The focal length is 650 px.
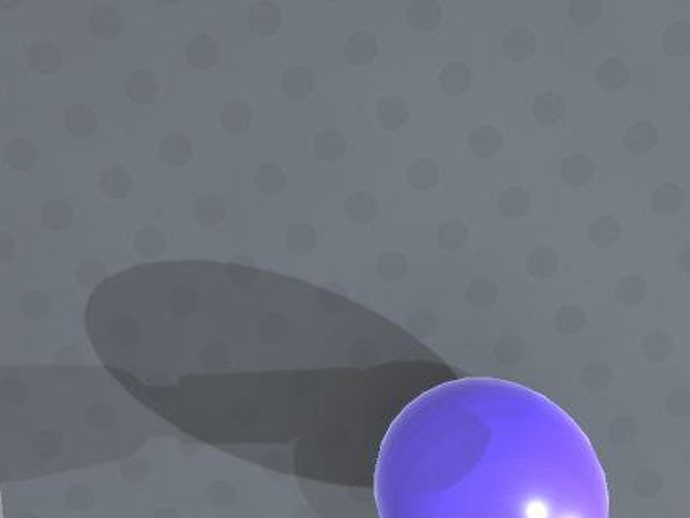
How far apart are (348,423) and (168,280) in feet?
0.225

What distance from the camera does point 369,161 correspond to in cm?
18.3

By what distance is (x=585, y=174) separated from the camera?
0.623ft

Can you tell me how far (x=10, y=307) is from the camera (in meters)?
0.179

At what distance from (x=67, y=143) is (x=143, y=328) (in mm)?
57

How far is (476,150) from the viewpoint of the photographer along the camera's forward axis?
18.6cm

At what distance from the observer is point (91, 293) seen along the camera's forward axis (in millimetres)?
181

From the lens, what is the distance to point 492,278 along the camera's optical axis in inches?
7.57

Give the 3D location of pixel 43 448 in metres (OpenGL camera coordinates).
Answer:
(-0.091, -0.057, -0.187)

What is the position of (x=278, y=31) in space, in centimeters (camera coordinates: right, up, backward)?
(-1.8, 6.2, -17.5)

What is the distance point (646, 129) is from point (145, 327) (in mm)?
153

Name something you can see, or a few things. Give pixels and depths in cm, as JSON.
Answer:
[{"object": "ball", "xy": [491, 496], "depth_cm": 14.4}]

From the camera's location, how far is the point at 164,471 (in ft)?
0.630

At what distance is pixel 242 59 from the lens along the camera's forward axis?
0.175 meters
